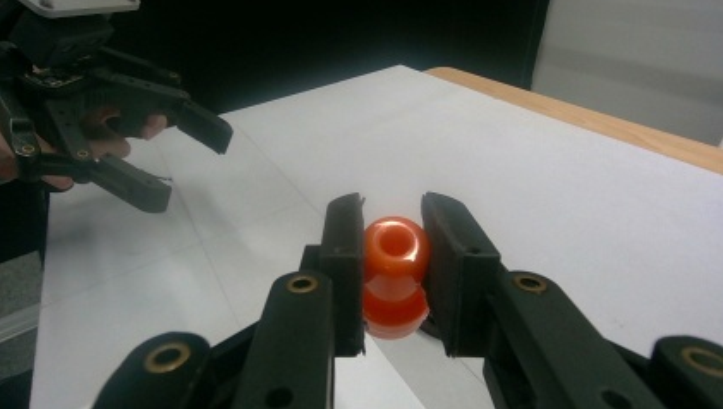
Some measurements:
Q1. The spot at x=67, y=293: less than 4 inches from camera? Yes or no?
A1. no

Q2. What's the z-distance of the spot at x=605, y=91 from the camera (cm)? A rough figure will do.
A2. About 144 centimeters.

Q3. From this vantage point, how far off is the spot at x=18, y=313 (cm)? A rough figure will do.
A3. Roughly 109 centimeters from the viewpoint.

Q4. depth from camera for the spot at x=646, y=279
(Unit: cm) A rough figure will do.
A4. It's about 23 centimeters away.

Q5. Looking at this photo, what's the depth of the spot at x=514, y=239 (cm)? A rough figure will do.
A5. Around 27 centimeters.

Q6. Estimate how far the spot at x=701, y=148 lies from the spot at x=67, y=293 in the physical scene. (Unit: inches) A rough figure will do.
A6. My estimate is 23 inches.

